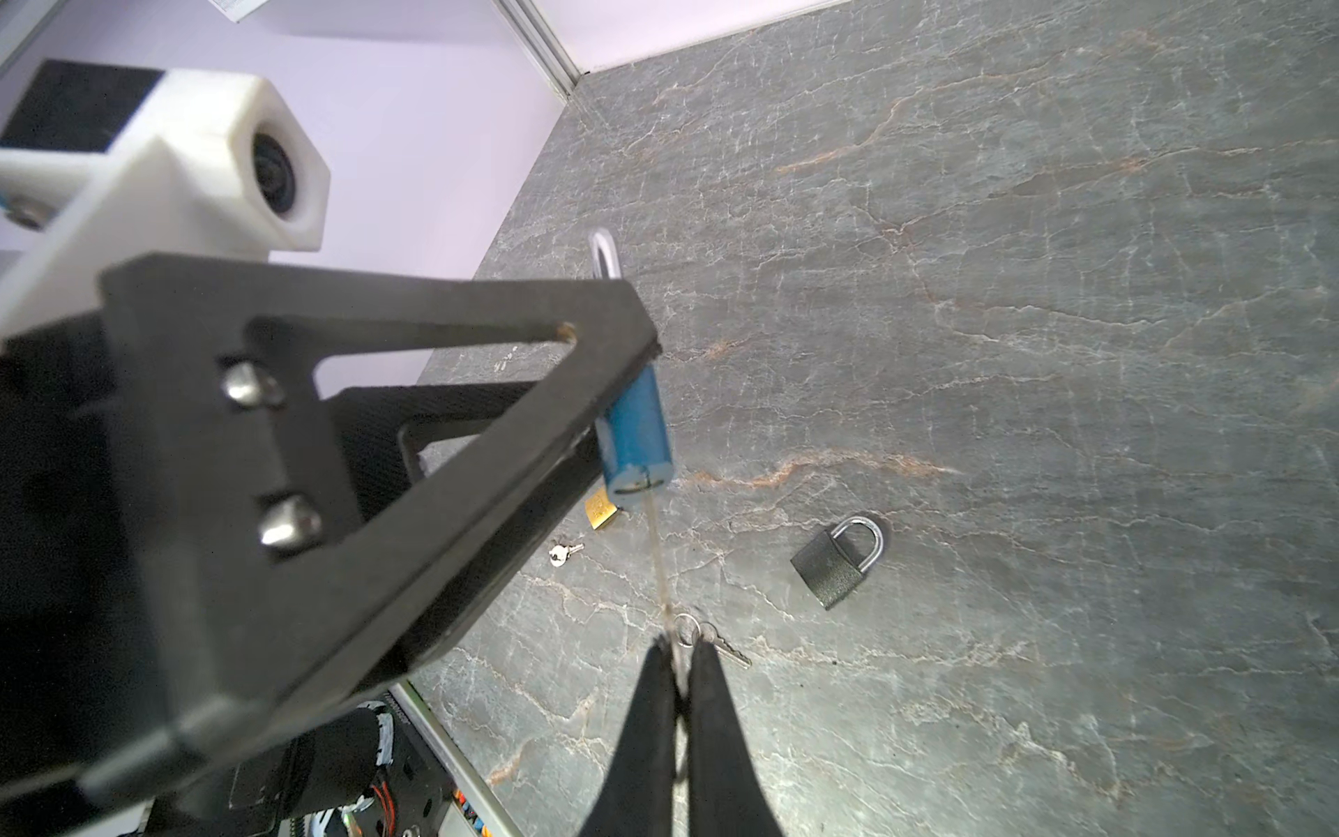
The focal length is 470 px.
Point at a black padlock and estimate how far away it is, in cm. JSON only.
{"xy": [820, 562], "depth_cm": 26.7}
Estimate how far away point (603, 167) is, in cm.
56.8
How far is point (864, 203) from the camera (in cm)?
36.0
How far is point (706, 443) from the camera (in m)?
0.35
